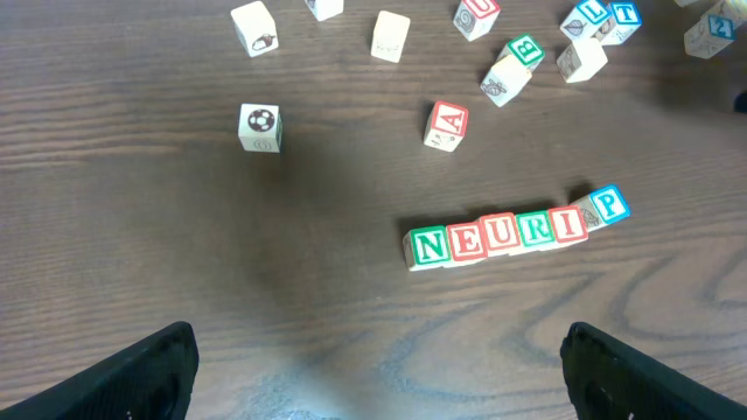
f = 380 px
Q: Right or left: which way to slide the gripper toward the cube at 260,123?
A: left
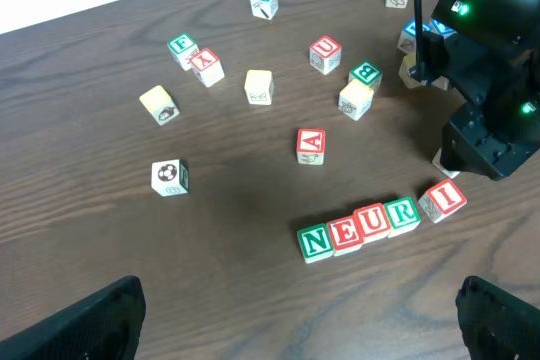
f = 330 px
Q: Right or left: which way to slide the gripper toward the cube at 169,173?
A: left
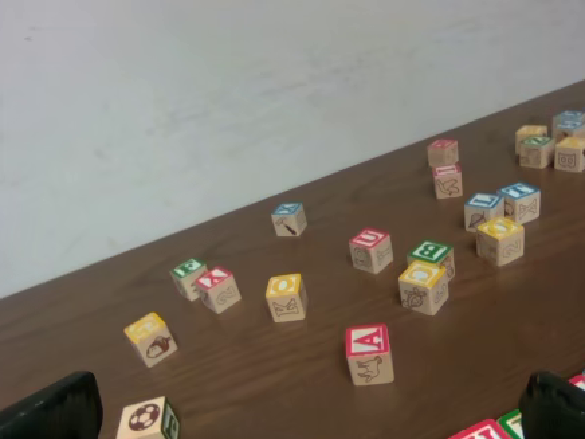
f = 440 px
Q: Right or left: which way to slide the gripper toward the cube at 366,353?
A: right
